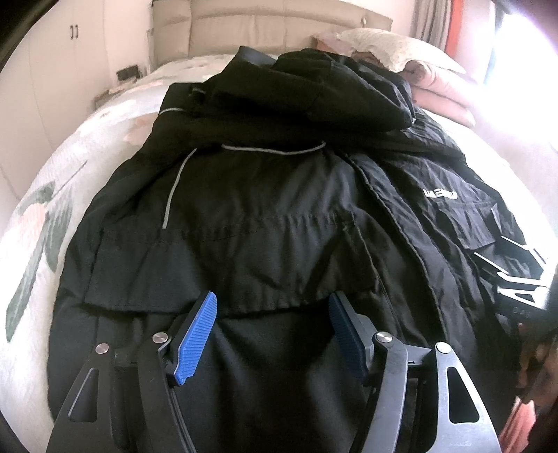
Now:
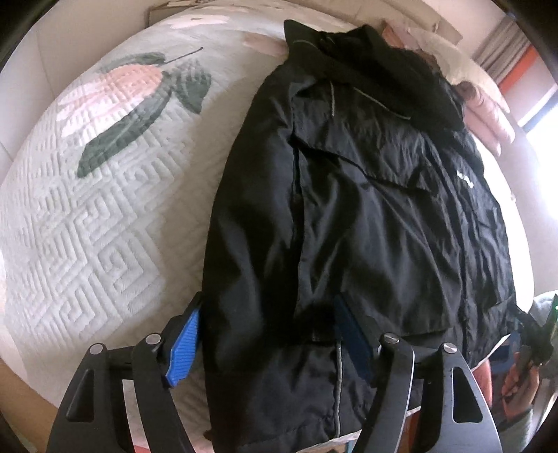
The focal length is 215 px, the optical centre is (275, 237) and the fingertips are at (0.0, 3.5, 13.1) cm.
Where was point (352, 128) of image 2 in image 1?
[191, 236]
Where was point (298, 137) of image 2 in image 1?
[90, 303]
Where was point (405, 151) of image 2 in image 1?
[299, 224]
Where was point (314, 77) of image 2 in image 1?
[156, 167]
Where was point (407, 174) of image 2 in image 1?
[301, 273]
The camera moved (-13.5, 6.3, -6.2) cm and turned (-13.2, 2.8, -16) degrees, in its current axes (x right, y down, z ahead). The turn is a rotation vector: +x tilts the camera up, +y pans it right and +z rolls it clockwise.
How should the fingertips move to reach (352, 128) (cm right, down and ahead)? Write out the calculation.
In image 1: (191, 236)
Lens distortion: too large to triangulate
Depth: about 18.9 cm
Right of the camera: about 7.8 cm
Down from the camera: about -11.1 cm
From the fingertips = (right, down, depth) - fingertips = (7.8, -11.1, 18.9) - (0.0, 3.5, 13.1) = (7.8, -14.6, 5.8) cm
If I closed now, would that point be between the fingertips? no
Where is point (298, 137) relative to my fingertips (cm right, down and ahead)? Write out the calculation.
In image 1: (90, 303)
Lens distortion: too large to triangulate
Depth: about 14.9 cm
Right of the camera: about 1.7 cm
Down from the camera: about -7.6 cm
From the fingertips = (right, down, depth) - fingertips = (1.7, -7.6, 14.9) - (0.0, 3.5, 13.1) = (1.7, -11.1, 1.8) cm
If I closed now, would that point be between the fingertips? no
